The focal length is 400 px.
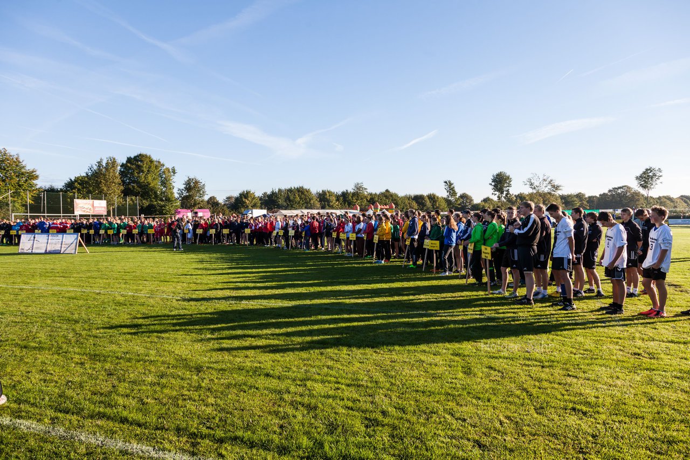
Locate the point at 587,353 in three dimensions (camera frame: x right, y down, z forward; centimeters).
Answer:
(339, 173, 555)

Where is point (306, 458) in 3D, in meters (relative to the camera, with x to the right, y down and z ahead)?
(-0.30, 1.81, 3.15)

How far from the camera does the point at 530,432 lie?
3.54 meters

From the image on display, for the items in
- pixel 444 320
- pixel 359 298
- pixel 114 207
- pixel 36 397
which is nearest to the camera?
pixel 36 397

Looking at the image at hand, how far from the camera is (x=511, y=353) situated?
218 inches

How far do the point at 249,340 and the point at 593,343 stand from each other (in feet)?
17.0

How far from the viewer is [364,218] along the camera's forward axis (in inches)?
745

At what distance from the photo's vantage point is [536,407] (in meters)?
3.99

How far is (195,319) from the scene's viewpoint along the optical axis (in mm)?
7195

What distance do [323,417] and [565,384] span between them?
282 cm

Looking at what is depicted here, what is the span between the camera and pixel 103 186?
192 feet

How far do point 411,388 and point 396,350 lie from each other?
1208 mm

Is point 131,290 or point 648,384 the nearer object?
point 648,384

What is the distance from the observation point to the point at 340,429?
3.55 metres

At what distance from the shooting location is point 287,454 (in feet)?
10.5

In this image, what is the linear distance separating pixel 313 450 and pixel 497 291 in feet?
25.9

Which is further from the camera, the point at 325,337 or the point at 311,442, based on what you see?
the point at 325,337

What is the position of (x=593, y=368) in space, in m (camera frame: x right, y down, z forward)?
(3.12, 1.74, 5.00)

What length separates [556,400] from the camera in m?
4.14

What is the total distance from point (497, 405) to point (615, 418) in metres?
1.06

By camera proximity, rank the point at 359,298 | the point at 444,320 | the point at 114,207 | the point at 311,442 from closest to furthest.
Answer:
the point at 311,442
the point at 444,320
the point at 359,298
the point at 114,207

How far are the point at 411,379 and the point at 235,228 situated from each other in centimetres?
2533

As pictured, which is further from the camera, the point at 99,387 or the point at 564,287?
the point at 564,287
